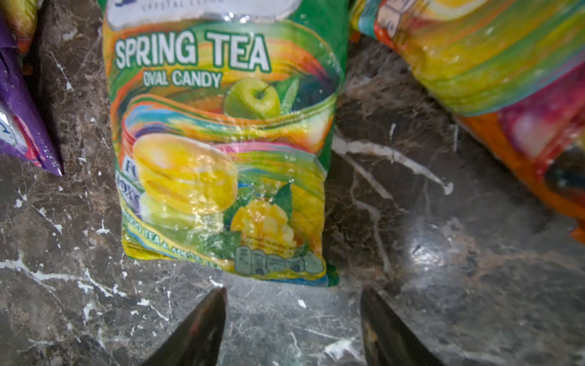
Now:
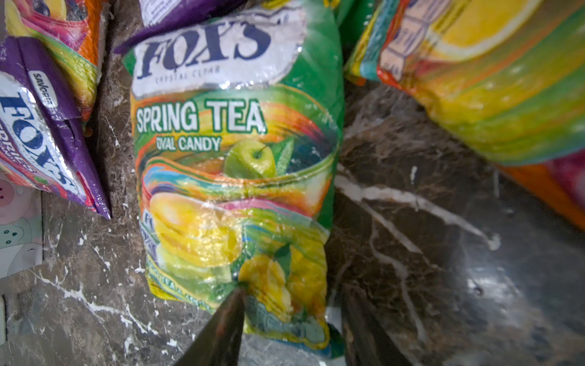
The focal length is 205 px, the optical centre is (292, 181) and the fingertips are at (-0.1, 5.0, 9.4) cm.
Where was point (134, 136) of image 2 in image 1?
[110, 74]
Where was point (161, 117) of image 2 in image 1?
[151, 48]
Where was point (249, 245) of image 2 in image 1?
[245, 191]
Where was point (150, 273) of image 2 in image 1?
[129, 229]
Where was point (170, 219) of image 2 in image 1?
[159, 163]
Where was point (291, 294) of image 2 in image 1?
[294, 229]
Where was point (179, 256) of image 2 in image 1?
[167, 204]
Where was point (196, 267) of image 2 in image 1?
[186, 216]
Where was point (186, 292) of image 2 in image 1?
[173, 245]
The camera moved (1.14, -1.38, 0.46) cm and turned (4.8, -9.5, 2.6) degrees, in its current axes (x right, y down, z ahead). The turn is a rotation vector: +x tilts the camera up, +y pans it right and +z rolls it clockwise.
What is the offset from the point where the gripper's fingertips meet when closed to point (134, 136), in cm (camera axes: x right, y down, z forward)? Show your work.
In image 1: (110, 74)
Lens distortion: small
Without the rotation = (110, 74) rotated by (-4.8, 9.5, -2.6) degrees = (165, 112)
Shift in x = 165 - 134 = 31 px
Pixels from centre = 165 - 292 = -127 px
Depth = (focal length × move right - pixels from centre × move ahead) / shift = (205 × 1.14 - (-127) × 0.46) / 31 = (233.7 - (-58.42)) / 31 = 292.12 / 31 = 9.4 cm
Right of the camera ≈ -7.3 cm
Down from the camera ≈ -1.9 cm
Offset = (right, down, depth) - fingertips = (-7.3, -1.9, 9.4) - (-0.1, 5.0, 9.4) = (-7.2, -6.9, 0.0) cm
If I closed now, would that point be between the fingertips? no
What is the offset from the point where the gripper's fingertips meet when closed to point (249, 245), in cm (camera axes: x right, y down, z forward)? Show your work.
In image 1: (245, 191)
Lens distortion: small, but non-square pixels can throw off triangulation
Depth ≈ 8.1 cm
Right of the camera = (x - centre x) × depth / focal length = (249 - 292) × 8.1 / 205 = -1.7 cm
Down from the camera = (y - centre y) × depth / focal length = (245 - 181) × 8.1 / 205 = 2.5 cm
Offset = (right, down, depth) - fingertips = (-1.7, 2.5, 8.1) - (-0.1, 5.0, 9.4) = (-1.6, -2.5, -1.3) cm
If I closed now, would that point be between the fingertips? no
